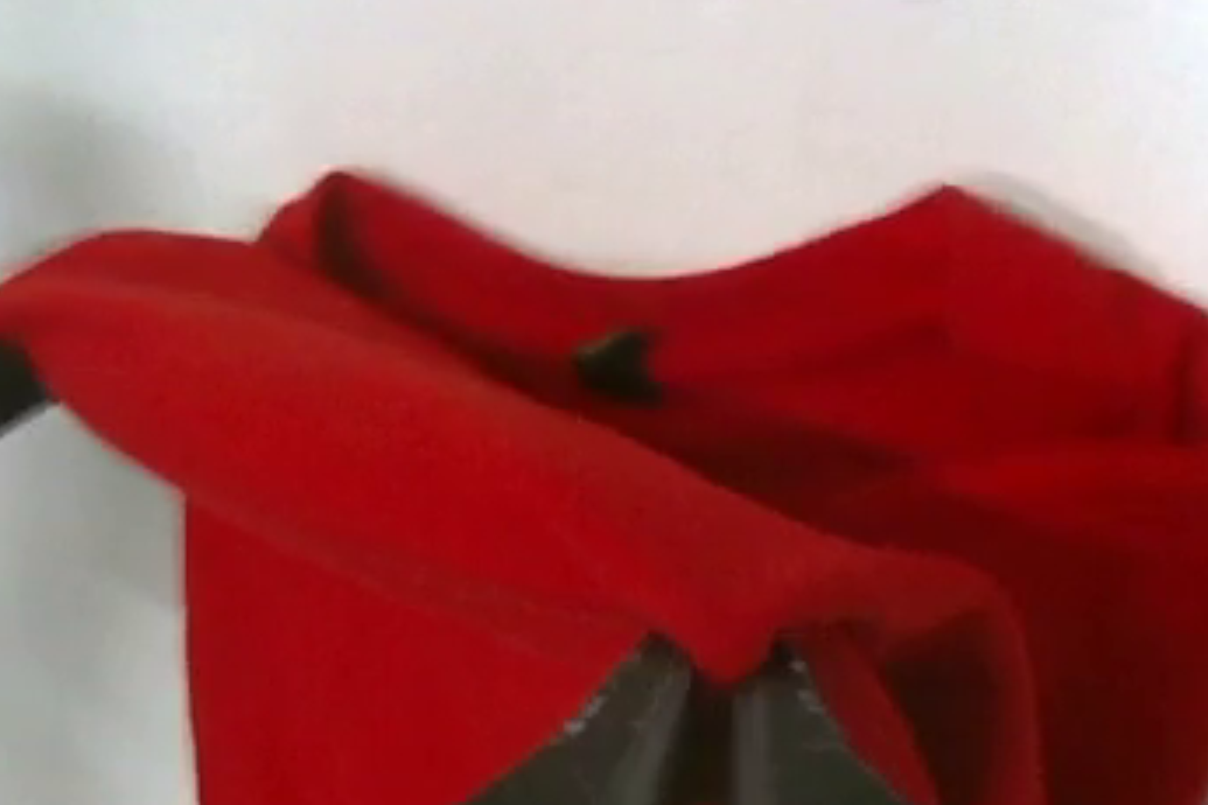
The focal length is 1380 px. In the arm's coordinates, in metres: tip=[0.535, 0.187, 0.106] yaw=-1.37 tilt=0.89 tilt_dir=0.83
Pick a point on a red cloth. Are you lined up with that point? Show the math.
Red cloth: pixel (940, 456)
Going straight down, the gripper lands at: (1022, 545)
Gap right in the picture ≈ -0.016 m
Gap up in the picture ≈ 0.011 m
Picture right, in the arm's axes = (cos(yaw), sin(yaw)) = (cos(-1.37), sin(-1.37)) = (0.199, -0.980)
Picture up, in the arm's axes = (-sin(yaw), cos(yaw)) = (0.980, 0.199)
Move = gap right × picture right + gap up × picture up = -0.016 × (0.199, -0.980) + 0.011 × (0.980, 0.199) = (0.008, 0.018) m
Goal = tip + move = (0.535, 0.187) + (0.008, 0.018) = (0.543, 0.205) m
Distance to move = √(0.008² + 0.018²) = 0.01970 m
Lined up (within 0.02 m)? 0.01970 < 0.02, so yes
